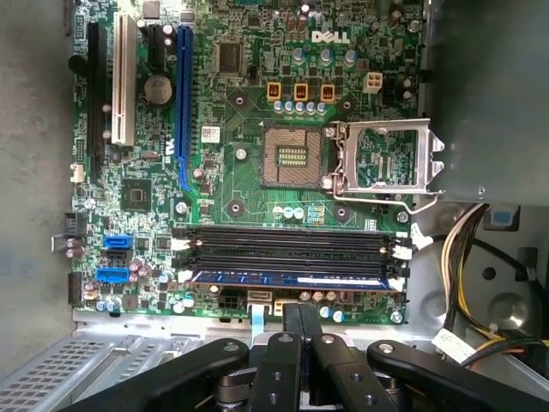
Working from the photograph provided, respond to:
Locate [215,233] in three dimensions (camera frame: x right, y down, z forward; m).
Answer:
(-0.042, 0.017, 0.238)

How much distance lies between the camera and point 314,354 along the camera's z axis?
110 mm

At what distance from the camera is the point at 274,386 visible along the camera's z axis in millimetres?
85

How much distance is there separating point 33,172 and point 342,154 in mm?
201

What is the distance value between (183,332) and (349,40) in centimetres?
24.7

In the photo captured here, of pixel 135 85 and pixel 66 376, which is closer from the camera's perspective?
pixel 66 376

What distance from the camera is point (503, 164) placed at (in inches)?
6.15

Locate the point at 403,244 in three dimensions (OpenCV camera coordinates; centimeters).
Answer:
(8.5, 2.3, 22.4)

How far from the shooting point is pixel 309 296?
233 mm

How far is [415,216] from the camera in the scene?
0.250m

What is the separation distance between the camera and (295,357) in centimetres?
10.2

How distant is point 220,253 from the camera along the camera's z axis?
241mm

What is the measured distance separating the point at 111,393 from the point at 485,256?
0.259m

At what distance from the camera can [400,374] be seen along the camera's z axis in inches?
3.93

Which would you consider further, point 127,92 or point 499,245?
point 499,245

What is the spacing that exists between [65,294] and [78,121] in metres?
0.127

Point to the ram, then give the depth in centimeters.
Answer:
[287, 278], 22.6 centimeters
